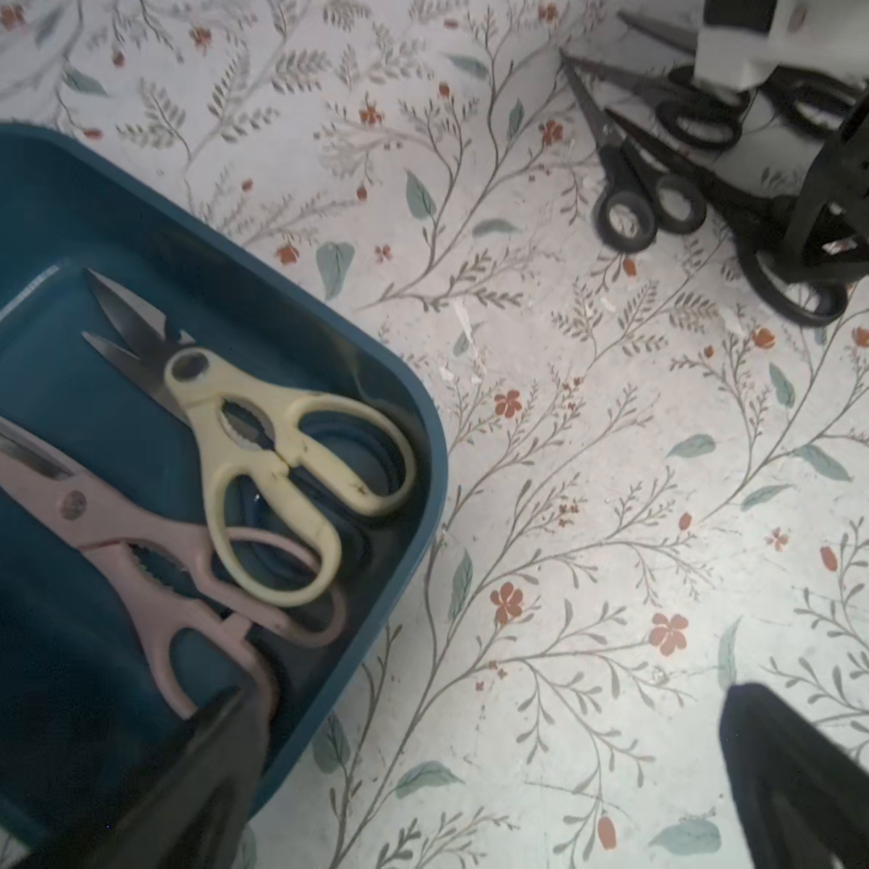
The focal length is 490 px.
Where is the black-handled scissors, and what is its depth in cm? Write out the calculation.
Pixel: (697, 116)
Endpoints: (578, 58), (738, 138)
Span in pixels = sqrt((738 - 578)^2 + (138 - 58)^2) = 179 px
Real span ≈ 11.0 cm
Distance = focal length * real span / span in pixels = 490 * 11.0 / 179 = 30.1 cm
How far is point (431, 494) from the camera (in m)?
0.161
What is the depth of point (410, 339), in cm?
24.8
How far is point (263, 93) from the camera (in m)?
0.282
